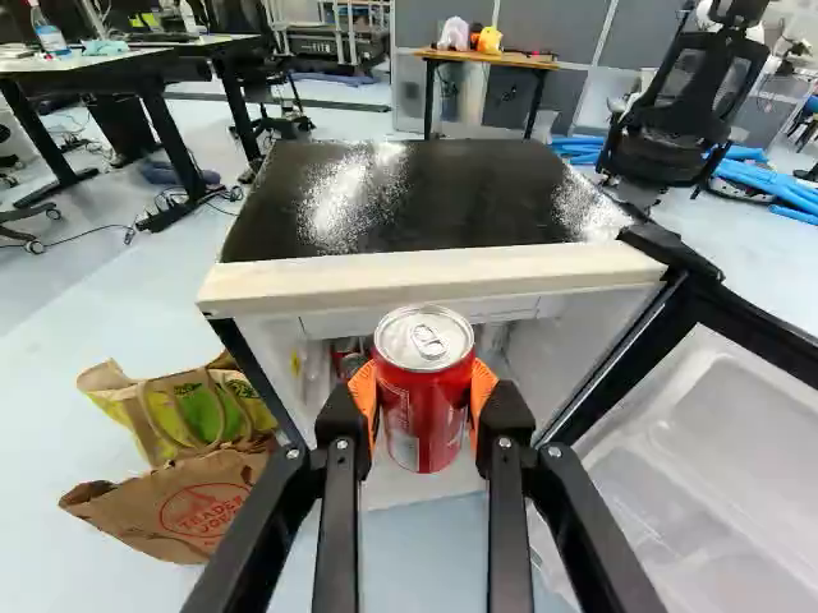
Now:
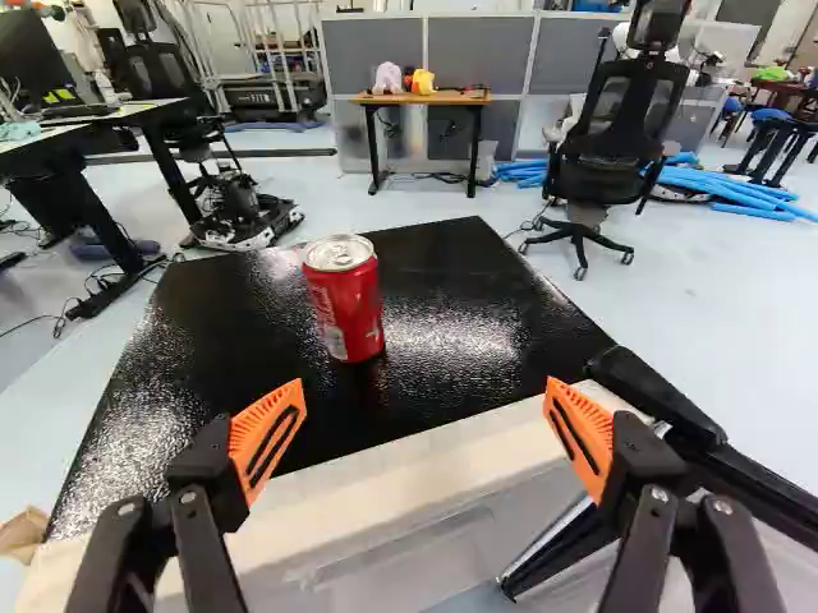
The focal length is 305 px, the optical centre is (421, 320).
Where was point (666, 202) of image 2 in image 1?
[725, 198]
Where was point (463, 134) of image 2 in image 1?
[522, 100]
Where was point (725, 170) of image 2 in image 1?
[794, 174]
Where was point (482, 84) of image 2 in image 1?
[550, 51]
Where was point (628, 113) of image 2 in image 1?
[699, 88]
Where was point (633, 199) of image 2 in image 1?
[690, 183]
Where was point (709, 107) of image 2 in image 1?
[789, 104]
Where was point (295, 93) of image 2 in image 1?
[356, 46]
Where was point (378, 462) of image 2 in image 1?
[454, 256]
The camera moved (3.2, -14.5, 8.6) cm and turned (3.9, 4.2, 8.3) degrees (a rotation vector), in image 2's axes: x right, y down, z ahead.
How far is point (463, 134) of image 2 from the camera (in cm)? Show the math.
In image 1: (522, 100)
Lens distortion: small
Without the rotation = (522, 100) rotated by (-3.9, -4.2, -8.3) degrees = (465, 124)
Shift in y = 124 - 134 = -10 px
Pixels from centre = 124 - 320 = -196 px
Depth = (focal length * move down - pixels from centre * move ahead) / shift = (305 * (-14.5) - (-196) * 8.6) / (-10) = (-4422.5 - (-1685.6)) / (-10) = -2736.9 / (-10) = 273.7 cm
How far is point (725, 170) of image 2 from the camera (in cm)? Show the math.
In image 1: (794, 174)
Lens distortion: too large to triangulate
Depth by eye: about 295.2 cm
